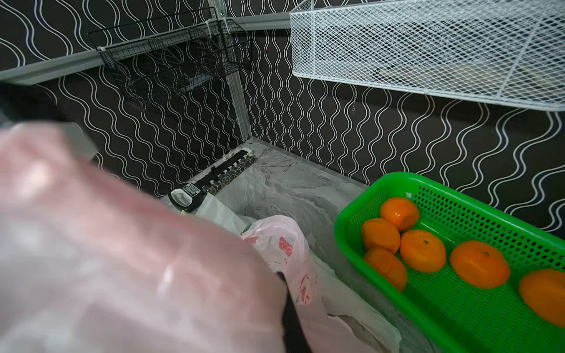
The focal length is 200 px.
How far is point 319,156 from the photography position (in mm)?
696

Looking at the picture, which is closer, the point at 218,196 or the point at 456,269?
the point at 456,269

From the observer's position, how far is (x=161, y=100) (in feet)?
2.032

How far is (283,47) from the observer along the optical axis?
58.0 cm

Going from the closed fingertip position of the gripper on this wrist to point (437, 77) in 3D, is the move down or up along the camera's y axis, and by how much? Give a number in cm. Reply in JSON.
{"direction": "up", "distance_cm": 17.3}

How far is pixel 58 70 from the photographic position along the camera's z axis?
423mm

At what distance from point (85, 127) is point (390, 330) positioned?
0.792 m

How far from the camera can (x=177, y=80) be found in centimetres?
63.3

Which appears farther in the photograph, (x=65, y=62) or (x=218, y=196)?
(x=218, y=196)

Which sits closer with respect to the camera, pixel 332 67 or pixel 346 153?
pixel 332 67

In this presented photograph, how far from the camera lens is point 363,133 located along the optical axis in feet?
1.787

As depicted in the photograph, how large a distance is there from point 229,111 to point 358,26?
605mm

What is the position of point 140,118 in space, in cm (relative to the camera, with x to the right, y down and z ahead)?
(-40.2, -15.2, 59.5)

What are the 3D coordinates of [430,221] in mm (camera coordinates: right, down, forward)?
(361, 104, 456)

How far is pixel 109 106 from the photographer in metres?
0.530

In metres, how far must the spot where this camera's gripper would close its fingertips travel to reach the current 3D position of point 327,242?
0.411

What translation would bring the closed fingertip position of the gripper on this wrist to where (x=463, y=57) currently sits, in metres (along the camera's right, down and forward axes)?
(0.239, -0.187, 0.154)

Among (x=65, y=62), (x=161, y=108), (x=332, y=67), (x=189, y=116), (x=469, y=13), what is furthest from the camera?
(x=189, y=116)

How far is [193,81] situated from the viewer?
2.159 feet

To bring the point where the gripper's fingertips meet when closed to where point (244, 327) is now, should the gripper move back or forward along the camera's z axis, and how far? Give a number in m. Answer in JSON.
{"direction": "back", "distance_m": 0.028}

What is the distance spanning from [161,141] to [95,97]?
0.196 meters

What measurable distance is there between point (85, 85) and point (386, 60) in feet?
2.169

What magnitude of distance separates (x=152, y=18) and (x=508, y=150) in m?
0.855

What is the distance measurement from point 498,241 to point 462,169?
5.56 inches

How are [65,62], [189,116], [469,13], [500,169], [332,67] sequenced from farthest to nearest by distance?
[189,116] > [65,62] > [500,169] > [332,67] > [469,13]

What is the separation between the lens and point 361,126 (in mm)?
539

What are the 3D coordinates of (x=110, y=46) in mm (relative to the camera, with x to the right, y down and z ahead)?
(-389, -280, 470)
